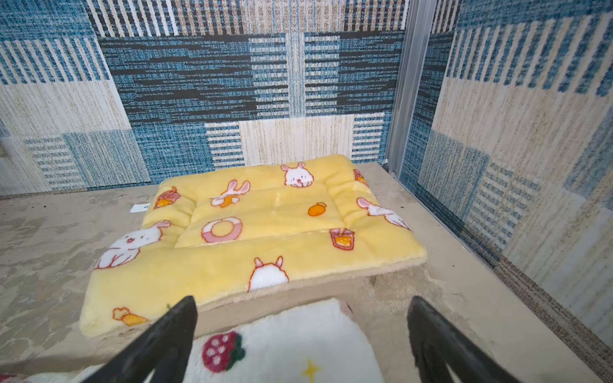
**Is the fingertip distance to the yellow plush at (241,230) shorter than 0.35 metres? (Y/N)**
Y

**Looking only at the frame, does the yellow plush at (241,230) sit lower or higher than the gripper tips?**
higher

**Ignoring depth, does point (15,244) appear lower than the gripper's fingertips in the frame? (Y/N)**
N

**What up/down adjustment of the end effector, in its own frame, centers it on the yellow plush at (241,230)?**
down: 0.080 metres

